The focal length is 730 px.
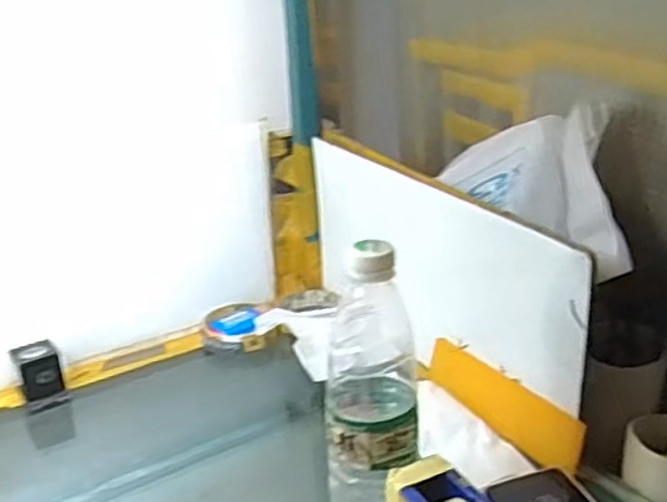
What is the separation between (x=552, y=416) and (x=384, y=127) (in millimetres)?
561

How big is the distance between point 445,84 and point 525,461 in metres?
0.480

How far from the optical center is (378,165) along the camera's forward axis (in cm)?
78.4

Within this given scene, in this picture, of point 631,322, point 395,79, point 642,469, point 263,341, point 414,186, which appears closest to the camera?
point 642,469

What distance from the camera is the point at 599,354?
27.03 inches

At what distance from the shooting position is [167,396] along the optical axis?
3.107 ft

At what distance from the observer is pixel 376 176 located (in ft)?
2.575

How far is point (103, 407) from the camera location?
90.5 cm

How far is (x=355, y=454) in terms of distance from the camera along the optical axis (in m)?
0.505

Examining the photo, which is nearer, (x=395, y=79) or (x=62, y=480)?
(x=62, y=480)

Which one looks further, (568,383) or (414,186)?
(414,186)

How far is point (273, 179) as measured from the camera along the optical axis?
91.0 cm

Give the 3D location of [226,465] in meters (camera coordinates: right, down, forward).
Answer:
(-0.131, 0.266, 0.921)

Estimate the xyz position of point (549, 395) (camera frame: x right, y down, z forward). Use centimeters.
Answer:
(18.5, 12.3, 61.6)

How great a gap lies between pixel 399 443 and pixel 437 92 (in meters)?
0.577

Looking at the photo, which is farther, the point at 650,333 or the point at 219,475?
the point at 219,475

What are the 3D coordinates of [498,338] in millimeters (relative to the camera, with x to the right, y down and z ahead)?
(153, 80, 669)

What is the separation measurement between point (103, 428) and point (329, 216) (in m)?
0.372

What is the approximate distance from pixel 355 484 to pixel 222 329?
0.374m

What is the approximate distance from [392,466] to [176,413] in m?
0.513

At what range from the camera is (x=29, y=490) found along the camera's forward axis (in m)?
0.829

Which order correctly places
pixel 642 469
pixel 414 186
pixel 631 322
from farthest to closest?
1. pixel 414 186
2. pixel 631 322
3. pixel 642 469

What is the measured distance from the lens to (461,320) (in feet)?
2.341
